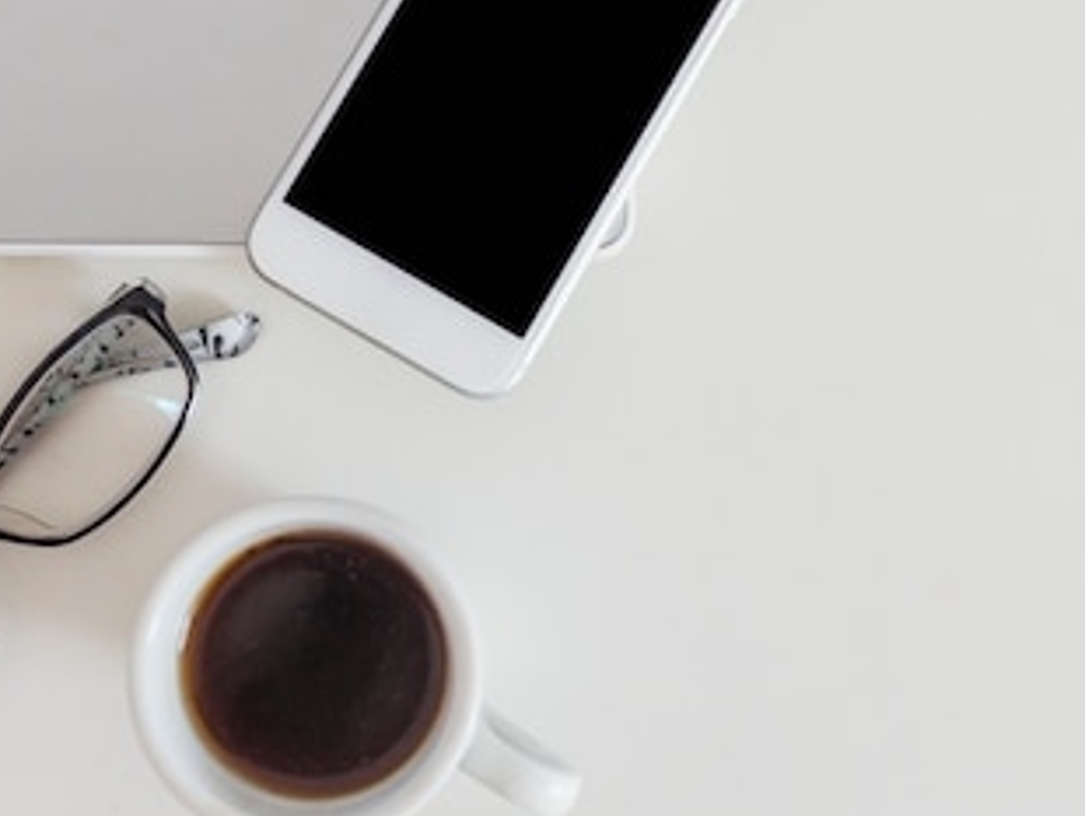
(1) longest dimension the glasses lens at (85, 432)
[centimeters]
Solution: Around 5.7 cm, longest side.
(2) Work out how far the white coffee cup is from the camera's viewpoint. [centimeters]
Solution: Looks like 69.7 cm.
(3) What's the z-distance of the glasses lens at (85, 432) from the camera, in centimeters?
Solution: Estimated at 72.7 cm.
